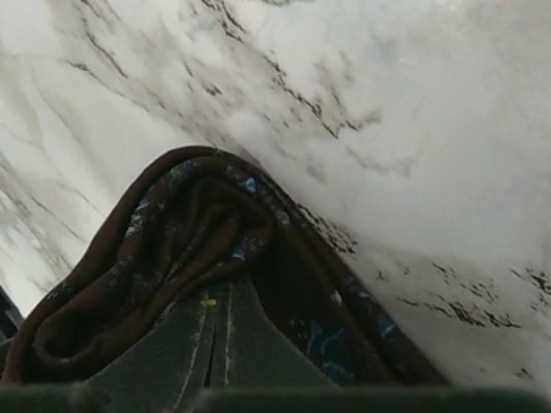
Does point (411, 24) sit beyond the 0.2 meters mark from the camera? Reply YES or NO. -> NO
